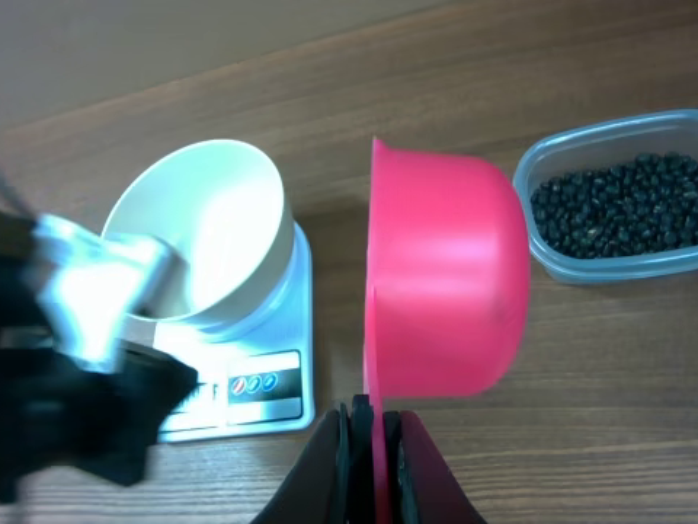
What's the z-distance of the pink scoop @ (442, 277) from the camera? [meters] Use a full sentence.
The pink scoop @ (442, 277) sits 0.120 m from the camera.
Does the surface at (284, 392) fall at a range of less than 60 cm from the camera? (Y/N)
Y
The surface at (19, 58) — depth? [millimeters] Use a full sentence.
The surface at (19, 58) sits 627 mm from the camera.
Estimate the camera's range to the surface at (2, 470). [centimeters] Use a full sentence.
The surface at (2, 470) appears at a camera distance of 20.9 cm.
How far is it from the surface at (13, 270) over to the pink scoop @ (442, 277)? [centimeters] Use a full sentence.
The distance of the surface at (13, 270) from the pink scoop @ (442, 277) is about 16.1 cm.
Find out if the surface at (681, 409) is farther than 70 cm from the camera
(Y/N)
N
